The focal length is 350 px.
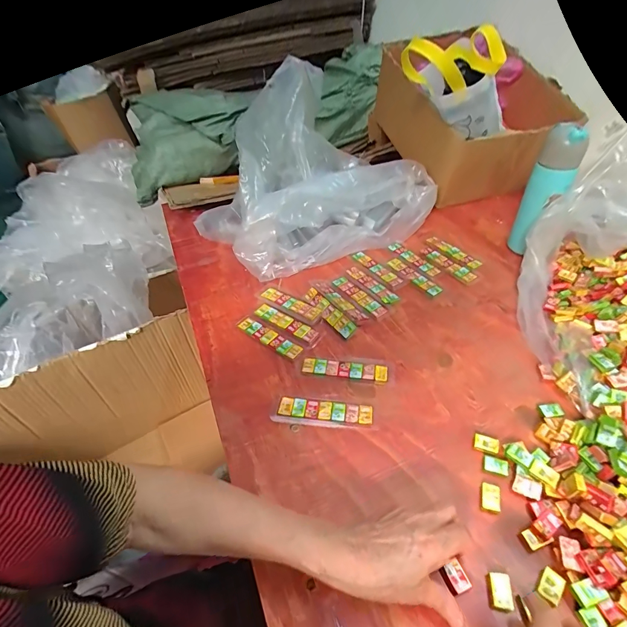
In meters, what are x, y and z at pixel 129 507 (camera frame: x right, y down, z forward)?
(-0.149, 0.157, 0.286)

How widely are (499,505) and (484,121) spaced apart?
663 millimetres

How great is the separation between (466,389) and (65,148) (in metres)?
2.711

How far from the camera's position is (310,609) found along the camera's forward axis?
1.031ft

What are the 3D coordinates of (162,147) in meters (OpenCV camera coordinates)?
(-0.407, -0.448, 0.950)

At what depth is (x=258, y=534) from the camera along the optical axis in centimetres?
29.6

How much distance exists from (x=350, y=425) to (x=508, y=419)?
0.197 metres

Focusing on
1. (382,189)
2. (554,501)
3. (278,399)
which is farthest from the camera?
(382,189)

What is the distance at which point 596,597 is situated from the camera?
30.1 centimetres

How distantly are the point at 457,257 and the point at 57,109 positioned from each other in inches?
97.99

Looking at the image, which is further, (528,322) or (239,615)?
(528,322)

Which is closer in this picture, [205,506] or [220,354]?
[205,506]

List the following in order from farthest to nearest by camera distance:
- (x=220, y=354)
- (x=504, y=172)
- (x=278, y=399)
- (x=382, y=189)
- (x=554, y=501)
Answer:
(x=504, y=172) → (x=382, y=189) → (x=220, y=354) → (x=278, y=399) → (x=554, y=501)

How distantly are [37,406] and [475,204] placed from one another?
1002 millimetres

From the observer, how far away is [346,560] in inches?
11.26

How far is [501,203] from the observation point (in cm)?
81.4

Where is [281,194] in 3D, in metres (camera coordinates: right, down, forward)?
(-0.055, -0.200, 0.596)

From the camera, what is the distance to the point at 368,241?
2.428ft

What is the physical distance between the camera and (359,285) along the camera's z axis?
63.3 centimetres

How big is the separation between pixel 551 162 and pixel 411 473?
1.759 feet

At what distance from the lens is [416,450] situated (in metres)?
0.418

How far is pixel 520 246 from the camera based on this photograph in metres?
0.655

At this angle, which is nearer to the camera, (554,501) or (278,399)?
(554,501)
